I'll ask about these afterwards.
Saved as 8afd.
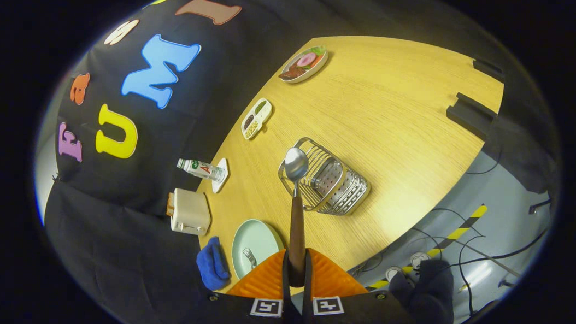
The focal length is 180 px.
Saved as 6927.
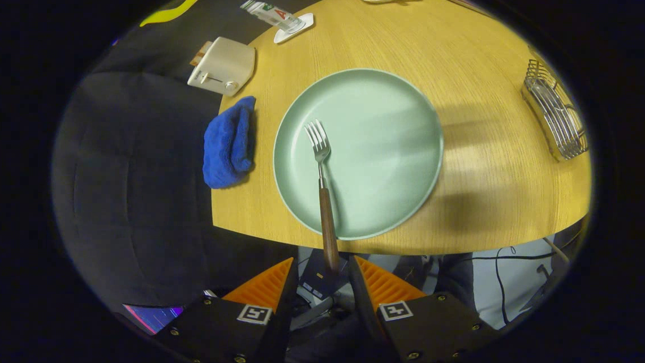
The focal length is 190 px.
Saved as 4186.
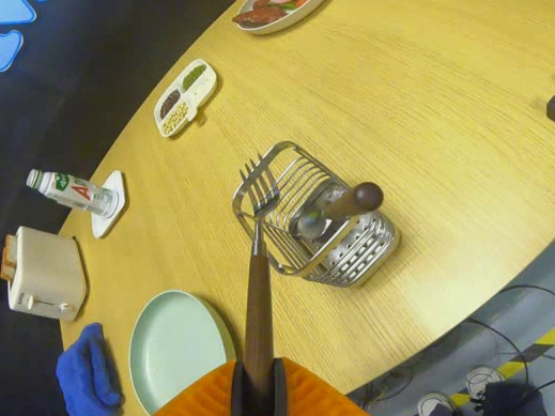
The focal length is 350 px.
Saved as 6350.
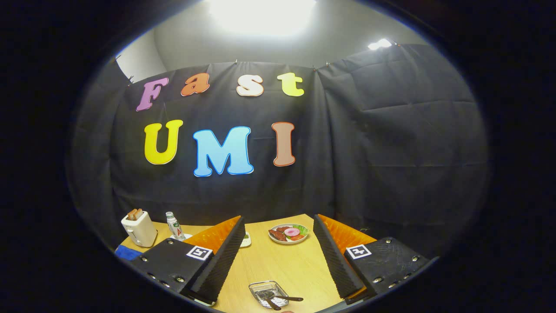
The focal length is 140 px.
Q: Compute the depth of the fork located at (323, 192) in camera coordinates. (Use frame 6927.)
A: 18.4 cm, roughly.
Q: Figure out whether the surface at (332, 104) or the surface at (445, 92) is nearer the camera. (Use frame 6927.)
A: The surface at (445, 92) is nearer the lens.
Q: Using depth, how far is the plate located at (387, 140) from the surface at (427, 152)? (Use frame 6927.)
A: roughly 4.2 cm
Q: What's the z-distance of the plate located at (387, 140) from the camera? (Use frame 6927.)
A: Roughly 16.8 cm from the viewpoint.
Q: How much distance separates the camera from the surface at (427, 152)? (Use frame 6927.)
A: That's 14.2 cm.
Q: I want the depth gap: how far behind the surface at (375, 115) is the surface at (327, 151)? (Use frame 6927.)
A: The surface at (327, 151) is 3.3 cm farther back.
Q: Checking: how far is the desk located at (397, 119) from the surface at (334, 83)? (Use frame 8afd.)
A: Around 21.2 cm, point to point.
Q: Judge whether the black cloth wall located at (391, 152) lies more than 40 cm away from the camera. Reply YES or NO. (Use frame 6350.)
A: YES
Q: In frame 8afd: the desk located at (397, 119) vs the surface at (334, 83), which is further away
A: The surface at (334, 83), by depth.
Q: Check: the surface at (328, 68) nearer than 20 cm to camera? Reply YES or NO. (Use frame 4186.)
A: NO
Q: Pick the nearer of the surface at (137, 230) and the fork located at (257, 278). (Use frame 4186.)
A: The closer one is the fork located at (257, 278).
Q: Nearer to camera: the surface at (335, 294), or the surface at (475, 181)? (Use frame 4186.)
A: The surface at (475, 181) is nearer.
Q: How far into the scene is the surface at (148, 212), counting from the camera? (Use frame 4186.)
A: About 53.6 cm.
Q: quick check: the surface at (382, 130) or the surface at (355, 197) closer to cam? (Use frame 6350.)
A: The nearer one is the surface at (382, 130).
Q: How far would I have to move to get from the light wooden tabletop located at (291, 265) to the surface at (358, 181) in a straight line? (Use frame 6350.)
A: It's about 64.6 cm.
